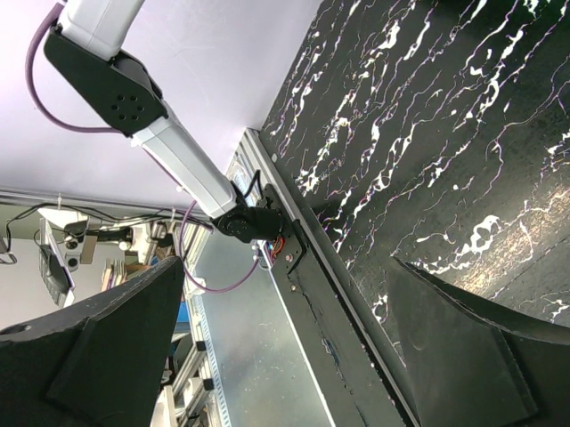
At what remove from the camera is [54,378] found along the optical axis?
6.6cm

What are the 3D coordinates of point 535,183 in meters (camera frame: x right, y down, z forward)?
(0.236, -0.032, 0.329)

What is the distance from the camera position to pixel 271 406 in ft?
2.124

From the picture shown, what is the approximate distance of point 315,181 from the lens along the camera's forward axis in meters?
0.617

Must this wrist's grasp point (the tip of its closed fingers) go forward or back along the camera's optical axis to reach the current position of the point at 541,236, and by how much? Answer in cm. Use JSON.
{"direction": "forward", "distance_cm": 17.1}

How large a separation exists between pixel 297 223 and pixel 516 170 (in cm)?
36.8

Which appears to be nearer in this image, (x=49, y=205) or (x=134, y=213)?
(x=49, y=205)

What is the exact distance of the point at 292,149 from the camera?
694 mm

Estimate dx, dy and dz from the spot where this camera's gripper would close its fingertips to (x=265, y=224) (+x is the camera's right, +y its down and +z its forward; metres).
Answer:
(-0.040, -0.006, 0.495)

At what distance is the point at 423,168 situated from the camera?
436 mm

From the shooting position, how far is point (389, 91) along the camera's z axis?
1.627ft

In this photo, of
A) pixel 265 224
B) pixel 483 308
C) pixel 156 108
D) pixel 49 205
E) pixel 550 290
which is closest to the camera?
pixel 483 308

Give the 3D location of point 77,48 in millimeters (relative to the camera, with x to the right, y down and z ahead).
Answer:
(-208, -167, 341)

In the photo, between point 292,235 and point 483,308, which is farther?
point 292,235

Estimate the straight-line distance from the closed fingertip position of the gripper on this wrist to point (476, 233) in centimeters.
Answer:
30.0

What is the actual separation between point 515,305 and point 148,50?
28.84 inches

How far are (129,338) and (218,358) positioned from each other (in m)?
0.838

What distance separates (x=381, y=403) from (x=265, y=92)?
684mm

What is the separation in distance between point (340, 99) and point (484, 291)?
375 mm

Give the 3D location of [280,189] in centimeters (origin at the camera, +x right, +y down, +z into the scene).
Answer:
(-1.5, -5.5, 69.8)

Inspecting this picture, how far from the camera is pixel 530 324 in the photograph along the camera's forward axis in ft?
0.246

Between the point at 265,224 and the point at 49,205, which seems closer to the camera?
the point at 265,224

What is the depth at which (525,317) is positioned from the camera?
82 millimetres

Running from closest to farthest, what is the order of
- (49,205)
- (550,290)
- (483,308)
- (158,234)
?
(483,308) → (550,290) → (49,205) → (158,234)

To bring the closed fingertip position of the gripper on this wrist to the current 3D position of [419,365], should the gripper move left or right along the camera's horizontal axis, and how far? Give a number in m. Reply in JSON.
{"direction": "right", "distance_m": 0.043}

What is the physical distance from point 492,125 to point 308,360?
0.433 meters

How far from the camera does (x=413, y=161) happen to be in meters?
0.449
